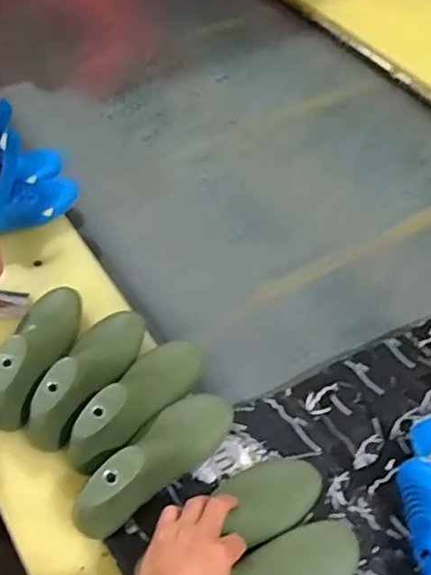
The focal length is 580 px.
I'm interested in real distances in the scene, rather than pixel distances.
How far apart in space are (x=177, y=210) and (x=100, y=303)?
227mm

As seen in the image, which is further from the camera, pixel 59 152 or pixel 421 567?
pixel 59 152

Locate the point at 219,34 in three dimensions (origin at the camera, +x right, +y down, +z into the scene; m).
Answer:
(-0.006, -0.539, 1.437)

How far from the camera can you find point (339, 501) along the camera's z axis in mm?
626

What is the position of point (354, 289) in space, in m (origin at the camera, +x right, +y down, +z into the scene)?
(0.201, 0.012, 0.928)

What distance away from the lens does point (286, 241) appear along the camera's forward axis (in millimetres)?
969

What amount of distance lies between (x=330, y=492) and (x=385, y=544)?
75 mm

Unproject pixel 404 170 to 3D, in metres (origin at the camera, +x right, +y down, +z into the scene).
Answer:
(0.305, -0.181, 1.092)

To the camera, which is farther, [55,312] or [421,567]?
[55,312]

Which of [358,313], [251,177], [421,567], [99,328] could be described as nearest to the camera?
[421,567]

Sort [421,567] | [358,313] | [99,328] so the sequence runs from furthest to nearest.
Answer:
[358,313] → [99,328] → [421,567]

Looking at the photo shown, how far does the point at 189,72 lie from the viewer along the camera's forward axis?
4.205 ft

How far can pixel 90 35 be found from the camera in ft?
4.599

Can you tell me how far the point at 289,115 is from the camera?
1.197 meters

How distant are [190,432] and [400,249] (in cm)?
53.7

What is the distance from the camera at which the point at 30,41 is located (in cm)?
132.3

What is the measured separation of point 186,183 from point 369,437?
20.12 inches

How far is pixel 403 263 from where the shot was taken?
971 mm

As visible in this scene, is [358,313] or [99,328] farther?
[358,313]

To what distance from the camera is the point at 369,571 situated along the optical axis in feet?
1.886

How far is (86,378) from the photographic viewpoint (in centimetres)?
62.7

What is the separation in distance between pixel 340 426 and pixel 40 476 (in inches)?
13.85

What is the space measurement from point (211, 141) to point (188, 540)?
2.505ft
